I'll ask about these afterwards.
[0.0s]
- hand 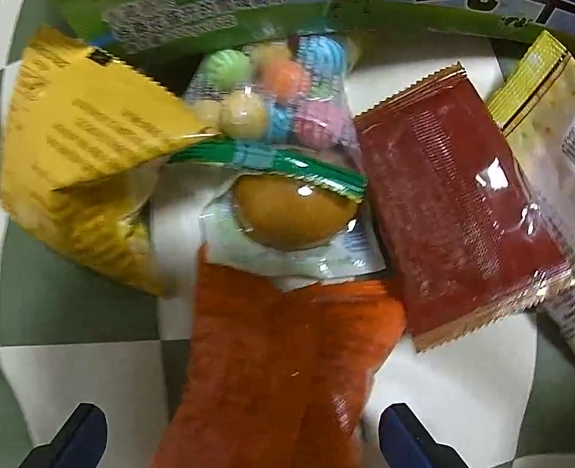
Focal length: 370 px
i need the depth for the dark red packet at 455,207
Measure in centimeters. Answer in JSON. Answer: {"result_cm": 11.6}
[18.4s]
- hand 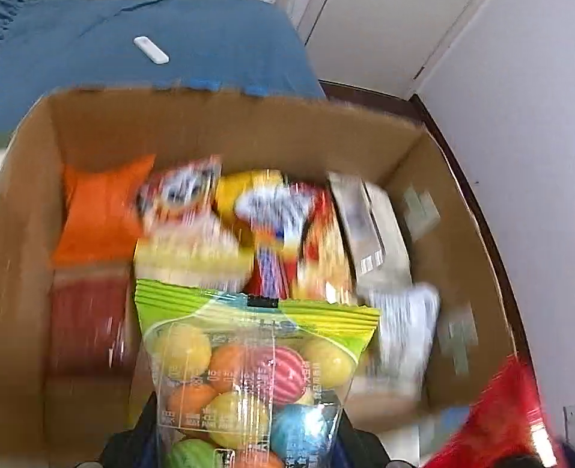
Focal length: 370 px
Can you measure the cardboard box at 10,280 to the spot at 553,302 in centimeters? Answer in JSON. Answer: {"result_cm": 200.6}
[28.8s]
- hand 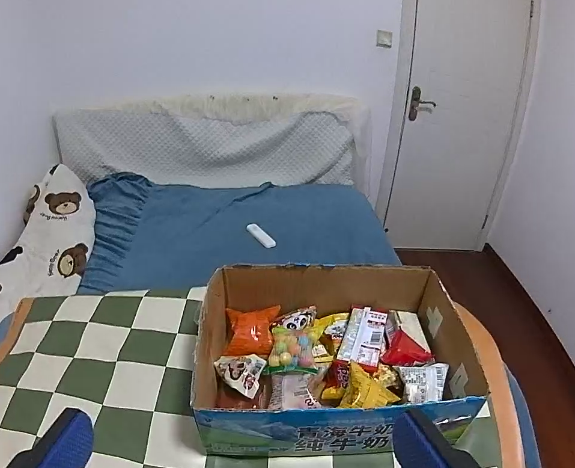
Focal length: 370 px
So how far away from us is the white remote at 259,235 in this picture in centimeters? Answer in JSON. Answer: {"result_cm": 148.9}
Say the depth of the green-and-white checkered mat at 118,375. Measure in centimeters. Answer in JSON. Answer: {"result_cm": 48.0}
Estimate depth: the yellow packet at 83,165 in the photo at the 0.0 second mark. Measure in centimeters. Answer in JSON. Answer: {"result_cm": 8.7}
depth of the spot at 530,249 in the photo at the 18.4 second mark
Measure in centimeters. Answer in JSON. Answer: {"result_cm": 162.7}
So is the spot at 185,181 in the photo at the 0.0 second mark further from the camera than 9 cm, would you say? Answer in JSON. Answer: {"result": true}
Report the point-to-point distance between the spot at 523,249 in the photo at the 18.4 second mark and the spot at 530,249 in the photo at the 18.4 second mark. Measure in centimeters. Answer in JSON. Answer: {"result_cm": 4.5}
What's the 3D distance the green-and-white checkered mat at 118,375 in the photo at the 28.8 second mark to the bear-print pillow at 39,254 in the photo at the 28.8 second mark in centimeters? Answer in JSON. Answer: {"result_cm": 101.3}
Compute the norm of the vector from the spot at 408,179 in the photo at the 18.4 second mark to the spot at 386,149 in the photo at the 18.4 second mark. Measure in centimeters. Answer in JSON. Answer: {"result_cm": 3.8}
